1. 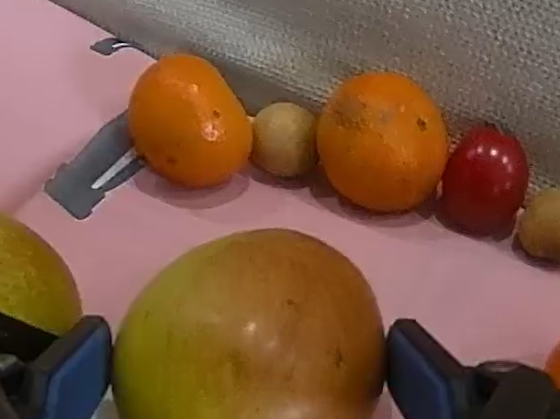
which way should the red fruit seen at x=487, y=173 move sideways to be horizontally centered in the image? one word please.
left

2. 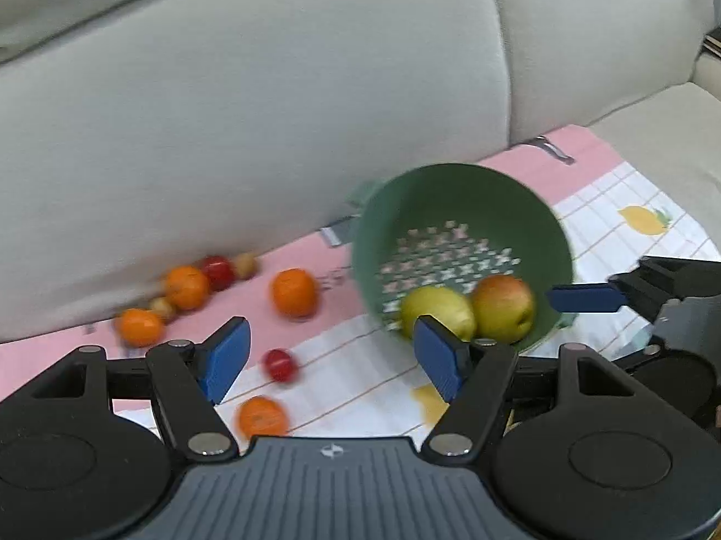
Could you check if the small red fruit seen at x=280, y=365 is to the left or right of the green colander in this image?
left

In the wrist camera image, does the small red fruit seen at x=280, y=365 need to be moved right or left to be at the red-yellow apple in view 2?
right

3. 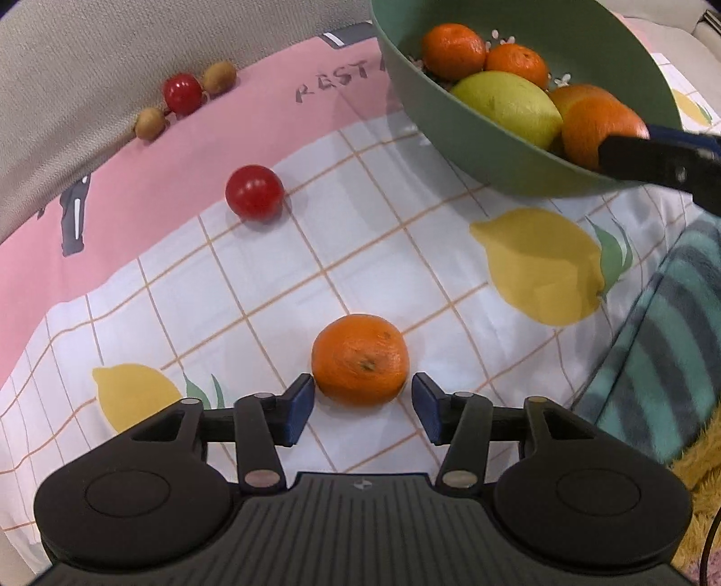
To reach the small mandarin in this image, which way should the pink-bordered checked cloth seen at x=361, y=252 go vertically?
down

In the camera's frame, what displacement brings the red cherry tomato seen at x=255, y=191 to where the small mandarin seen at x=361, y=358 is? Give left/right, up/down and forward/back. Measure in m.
right 0.055; down 0.079; back 0.025

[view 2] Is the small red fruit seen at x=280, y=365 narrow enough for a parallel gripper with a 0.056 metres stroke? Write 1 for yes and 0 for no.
1

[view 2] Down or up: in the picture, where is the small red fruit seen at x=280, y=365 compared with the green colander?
down

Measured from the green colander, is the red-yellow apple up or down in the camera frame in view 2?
down

